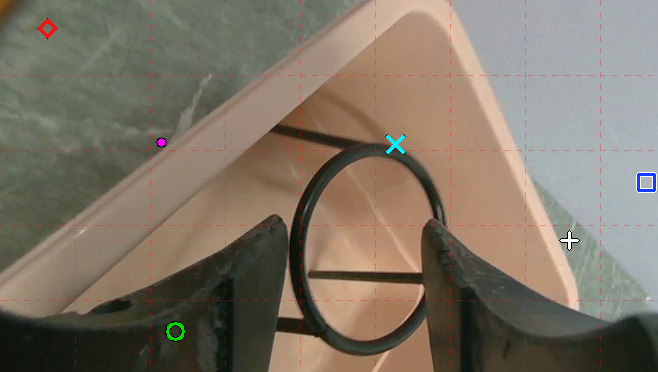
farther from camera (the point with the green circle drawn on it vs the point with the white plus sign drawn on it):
The point with the white plus sign drawn on it
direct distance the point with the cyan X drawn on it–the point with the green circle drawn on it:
18 centimeters
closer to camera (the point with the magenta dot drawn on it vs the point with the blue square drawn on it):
The point with the magenta dot drawn on it
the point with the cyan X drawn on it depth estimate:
23 centimeters
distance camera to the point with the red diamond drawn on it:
22 centimeters
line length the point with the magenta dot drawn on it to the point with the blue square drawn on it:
46 centimeters
